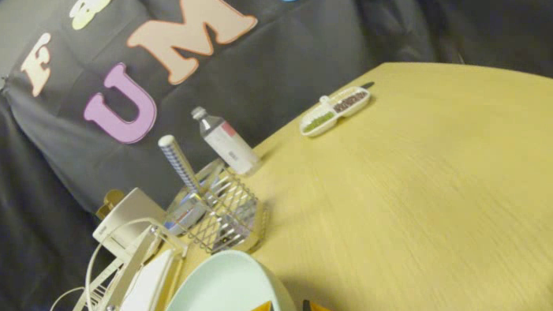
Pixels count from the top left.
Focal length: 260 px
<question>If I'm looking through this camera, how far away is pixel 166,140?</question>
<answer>About 19.8 cm.</answer>
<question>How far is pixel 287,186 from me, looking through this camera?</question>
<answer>About 36.0 cm.</answer>
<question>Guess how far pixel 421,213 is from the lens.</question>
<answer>About 16.4 cm.</answer>
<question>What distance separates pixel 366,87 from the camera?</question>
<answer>About 53.3 cm.</answer>
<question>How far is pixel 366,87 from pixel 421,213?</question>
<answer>About 44.1 cm.</answer>
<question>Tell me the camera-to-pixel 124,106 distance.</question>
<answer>About 86.4 cm.</answer>
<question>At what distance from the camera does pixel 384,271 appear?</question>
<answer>About 14.2 cm.</answer>
